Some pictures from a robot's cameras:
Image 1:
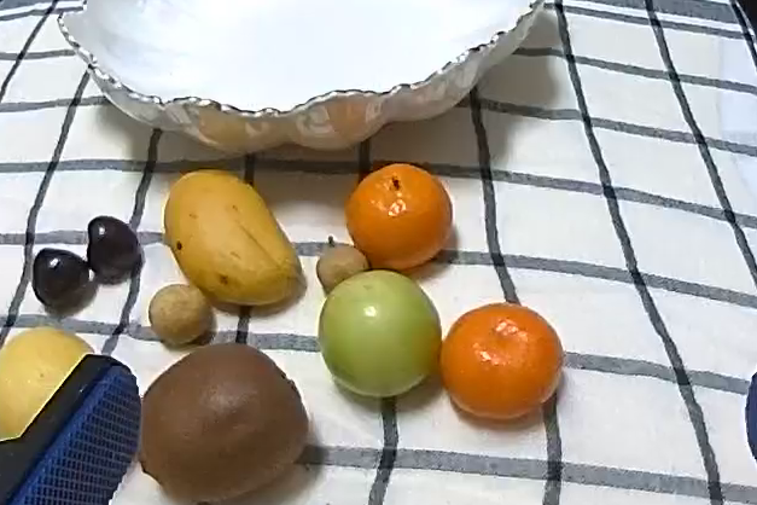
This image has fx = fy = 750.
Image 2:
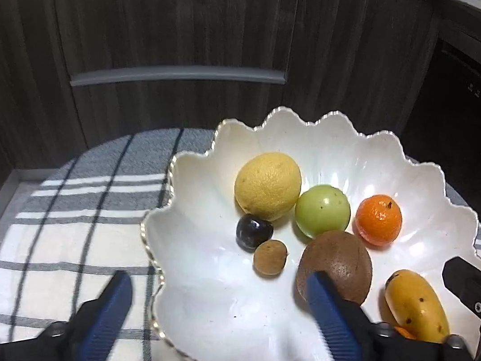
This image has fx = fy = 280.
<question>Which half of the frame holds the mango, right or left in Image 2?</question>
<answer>right</answer>
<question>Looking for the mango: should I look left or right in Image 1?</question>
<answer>left</answer>
